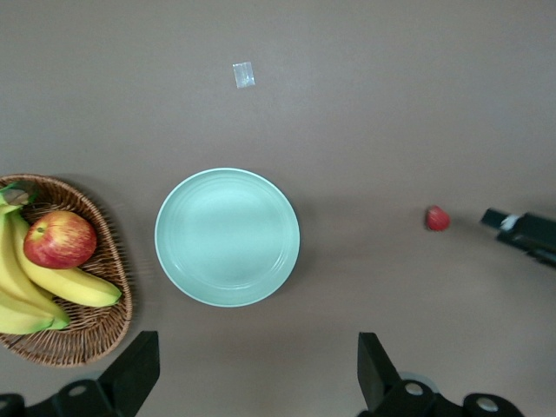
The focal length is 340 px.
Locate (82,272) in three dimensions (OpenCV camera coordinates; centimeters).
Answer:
(-27.3, 8.2, 45.8)

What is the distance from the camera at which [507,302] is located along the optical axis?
0.521m

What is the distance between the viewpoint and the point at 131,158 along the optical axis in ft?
1.503

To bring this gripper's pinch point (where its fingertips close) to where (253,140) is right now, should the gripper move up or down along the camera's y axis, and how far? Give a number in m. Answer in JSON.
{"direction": "up", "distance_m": 0.160}

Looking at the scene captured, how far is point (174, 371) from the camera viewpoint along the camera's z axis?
526mm

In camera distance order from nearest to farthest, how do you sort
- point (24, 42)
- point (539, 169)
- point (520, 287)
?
point (24, 42) → point (539, 169) → point (520, 287)

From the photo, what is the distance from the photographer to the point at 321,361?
53.1 centimetres

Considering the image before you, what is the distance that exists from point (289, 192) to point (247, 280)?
5.61 inches

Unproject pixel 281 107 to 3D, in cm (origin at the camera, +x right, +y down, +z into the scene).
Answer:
(0.2, -14.1, 45.2)

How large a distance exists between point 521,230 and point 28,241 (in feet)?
1.945

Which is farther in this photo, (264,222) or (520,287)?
(520,287)

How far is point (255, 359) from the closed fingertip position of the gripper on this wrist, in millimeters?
400

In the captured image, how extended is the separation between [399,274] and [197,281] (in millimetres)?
299

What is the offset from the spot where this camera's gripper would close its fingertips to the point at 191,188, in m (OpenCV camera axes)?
(-0.111, -0.094, 0.294)

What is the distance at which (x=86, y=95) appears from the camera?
0.440 meters

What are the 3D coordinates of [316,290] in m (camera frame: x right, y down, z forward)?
(0.054, 0.118, 0.506)

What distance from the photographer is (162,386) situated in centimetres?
53.1

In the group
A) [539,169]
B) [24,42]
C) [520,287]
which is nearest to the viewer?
[24,42]

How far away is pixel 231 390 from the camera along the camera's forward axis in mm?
536

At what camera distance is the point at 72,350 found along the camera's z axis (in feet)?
1.601

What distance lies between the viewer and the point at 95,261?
0.474 metres

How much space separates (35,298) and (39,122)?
23.0 cm

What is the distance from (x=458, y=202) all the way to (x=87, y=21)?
55.6cm

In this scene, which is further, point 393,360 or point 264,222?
point 393,360

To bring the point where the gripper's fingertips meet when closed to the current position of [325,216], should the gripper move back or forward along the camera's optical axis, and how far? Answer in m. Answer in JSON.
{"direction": "forward", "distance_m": 0.320}

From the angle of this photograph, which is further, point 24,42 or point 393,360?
point 393,360

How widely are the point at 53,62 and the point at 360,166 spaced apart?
42.7 cm
